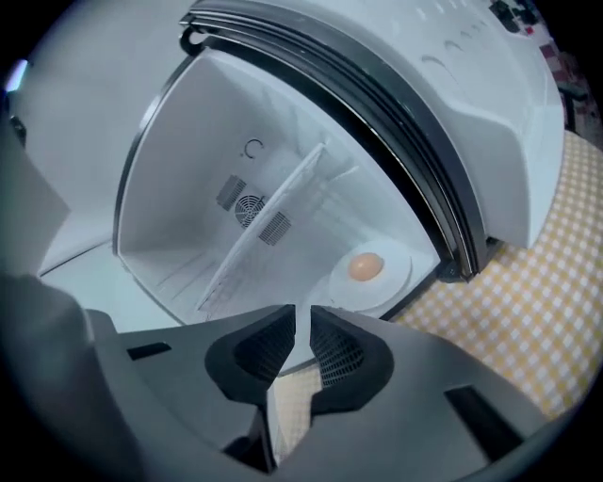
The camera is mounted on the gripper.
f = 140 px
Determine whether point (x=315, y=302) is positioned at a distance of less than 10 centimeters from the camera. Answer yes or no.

No

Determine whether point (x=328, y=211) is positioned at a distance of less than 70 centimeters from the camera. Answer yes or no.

Yes

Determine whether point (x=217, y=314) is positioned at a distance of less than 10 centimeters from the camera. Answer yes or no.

No

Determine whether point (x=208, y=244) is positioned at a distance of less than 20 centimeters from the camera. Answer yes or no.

No

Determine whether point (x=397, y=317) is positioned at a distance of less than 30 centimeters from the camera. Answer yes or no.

Yes

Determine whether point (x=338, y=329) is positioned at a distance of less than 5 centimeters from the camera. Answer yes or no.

No

